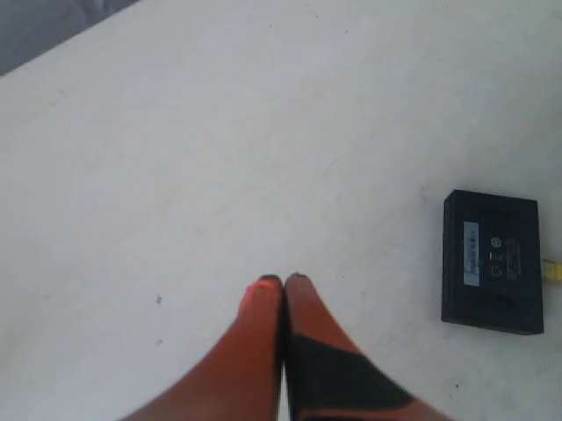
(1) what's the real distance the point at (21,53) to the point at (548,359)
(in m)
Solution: 0.543 metres
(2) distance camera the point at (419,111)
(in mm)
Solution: 342 millimetres
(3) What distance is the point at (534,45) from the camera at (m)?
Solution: 0.360 metres
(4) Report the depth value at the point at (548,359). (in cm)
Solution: 27.2 centimetres
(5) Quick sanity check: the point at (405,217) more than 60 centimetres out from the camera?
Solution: no
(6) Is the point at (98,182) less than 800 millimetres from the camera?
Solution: yes
